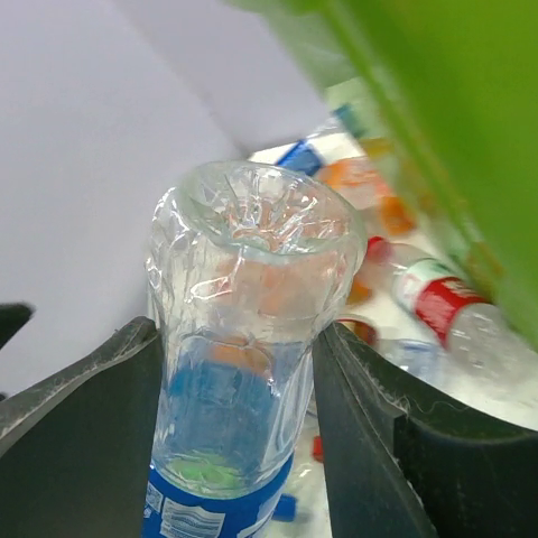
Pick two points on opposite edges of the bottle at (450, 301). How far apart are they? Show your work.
Real size ≈ 5.1 cm
Edges: (428, 328), (465, 284)
Size in the image = √((465 - 428)² + (328 - 284)²) = 57 px
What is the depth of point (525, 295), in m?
0.33
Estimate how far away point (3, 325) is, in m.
0.39
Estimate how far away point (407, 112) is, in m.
0.24
